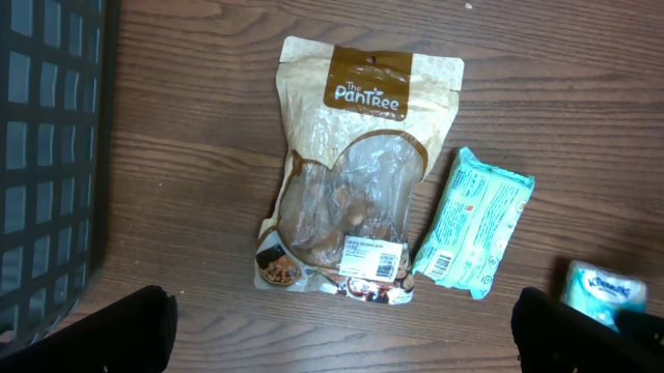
- tool tip to the teal packet at (x=488, y=192): 0.241 m
- forward end effector travel left to the beige Pantree snack pouch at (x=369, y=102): 0.212 m
- the beige Pantree snack pouch left-right offset from the jaws: right by 0.030 m
- fingers-to-beige Pantree snack pouch vertical offset, gripper frame: up by 0.013 m
